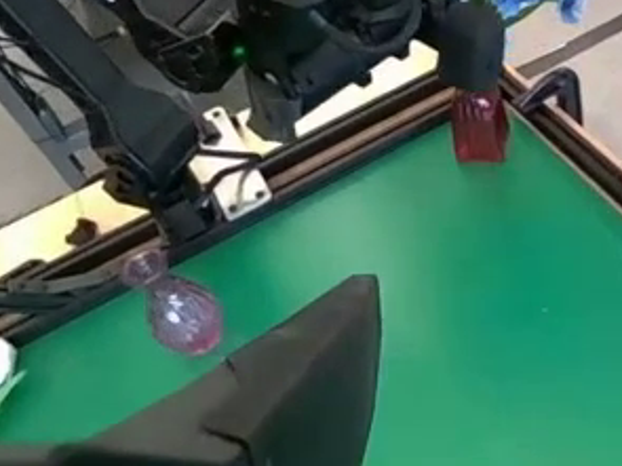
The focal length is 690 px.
What distance separates the spot at (481,127) from the camera in cm? Number only.
66.0
pixel (298,192) or pixel (55,55) nearer to camera
pixel (55,55)
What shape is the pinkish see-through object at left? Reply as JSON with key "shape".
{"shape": "rounded bulb with a narrow neck"}
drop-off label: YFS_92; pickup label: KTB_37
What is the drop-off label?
The drop-off label is YFS_92.
Seen from the camera, which is farther off, pixel (167,437) or pixel (614,370)?
pixel (614,370)
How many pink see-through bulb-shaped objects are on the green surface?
There is one pink see-through bulb-shaped object on the green surface.
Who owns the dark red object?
I can't tell from the photo who owns the dark red object.
What is the depth value of pixel (222,382) in cm? Number only.
7.5
